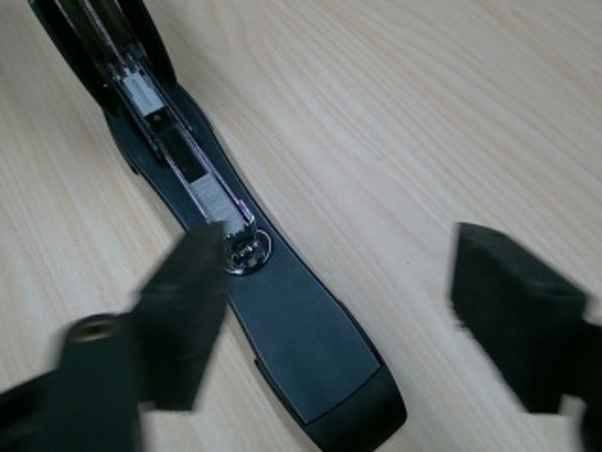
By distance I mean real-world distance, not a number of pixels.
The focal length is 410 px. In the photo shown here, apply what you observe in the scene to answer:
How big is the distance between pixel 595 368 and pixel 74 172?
263 mm

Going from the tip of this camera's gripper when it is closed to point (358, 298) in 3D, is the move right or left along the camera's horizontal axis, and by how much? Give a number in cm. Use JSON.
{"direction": "right", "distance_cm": 2.0}

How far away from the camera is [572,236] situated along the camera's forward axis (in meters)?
0.224

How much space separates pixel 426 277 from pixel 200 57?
20.6 cm

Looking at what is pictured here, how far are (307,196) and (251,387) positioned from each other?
0.347ft

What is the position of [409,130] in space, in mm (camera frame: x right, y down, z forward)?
(67, -59, 253)

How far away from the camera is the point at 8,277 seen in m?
0.220

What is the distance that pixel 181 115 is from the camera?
21.0cm

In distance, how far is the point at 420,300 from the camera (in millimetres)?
212

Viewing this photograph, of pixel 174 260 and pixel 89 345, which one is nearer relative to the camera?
pixel 89 345

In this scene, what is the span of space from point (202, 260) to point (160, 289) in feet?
0.041

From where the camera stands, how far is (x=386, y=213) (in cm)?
23.1

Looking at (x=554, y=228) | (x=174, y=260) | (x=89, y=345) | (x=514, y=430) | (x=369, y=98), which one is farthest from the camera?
(x=369, y=98)

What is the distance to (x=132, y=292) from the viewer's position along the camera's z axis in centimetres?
21.5

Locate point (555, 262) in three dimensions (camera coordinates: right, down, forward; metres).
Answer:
(0.137, 0.020, 0.218)

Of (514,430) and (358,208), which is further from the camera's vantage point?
(358,208)

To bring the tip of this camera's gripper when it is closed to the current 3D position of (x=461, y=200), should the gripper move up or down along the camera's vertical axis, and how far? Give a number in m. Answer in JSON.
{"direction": "up", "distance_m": 0.021}

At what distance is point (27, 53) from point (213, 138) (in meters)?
0.164

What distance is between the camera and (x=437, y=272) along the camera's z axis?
0.217m

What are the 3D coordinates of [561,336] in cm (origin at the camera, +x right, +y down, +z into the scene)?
(4.5, 1.9, 7.0)

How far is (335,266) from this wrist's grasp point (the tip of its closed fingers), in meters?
0.109

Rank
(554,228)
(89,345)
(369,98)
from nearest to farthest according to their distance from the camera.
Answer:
1. (89,345)
2. (554,228)
3. (369,98)

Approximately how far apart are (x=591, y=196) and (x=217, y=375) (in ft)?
0.754

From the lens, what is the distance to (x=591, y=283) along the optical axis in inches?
8.41

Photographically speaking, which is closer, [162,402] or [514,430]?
[162,402]

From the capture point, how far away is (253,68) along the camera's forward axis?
274mm

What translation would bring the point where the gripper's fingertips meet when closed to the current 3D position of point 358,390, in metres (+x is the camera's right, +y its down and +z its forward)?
(0.016, 0.066, 0.067)
